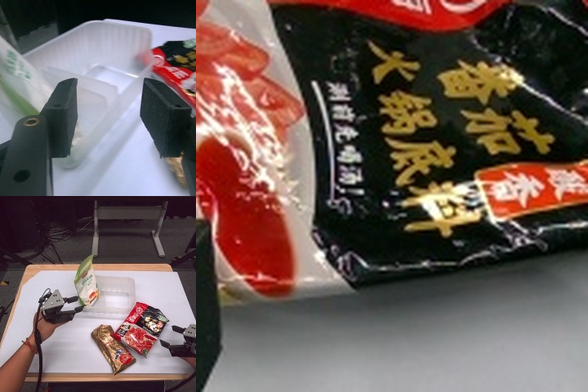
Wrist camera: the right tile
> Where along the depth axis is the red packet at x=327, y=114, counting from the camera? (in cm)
Approximately 16.2 cm
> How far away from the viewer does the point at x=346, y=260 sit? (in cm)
Approximately 13.2 cm
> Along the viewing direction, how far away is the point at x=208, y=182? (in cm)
Approximately 13.9 cm
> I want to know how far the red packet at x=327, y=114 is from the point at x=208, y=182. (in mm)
Approximately 39 mm
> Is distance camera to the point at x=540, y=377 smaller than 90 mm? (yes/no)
No
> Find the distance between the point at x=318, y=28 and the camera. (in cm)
Approximately 18.1 cm
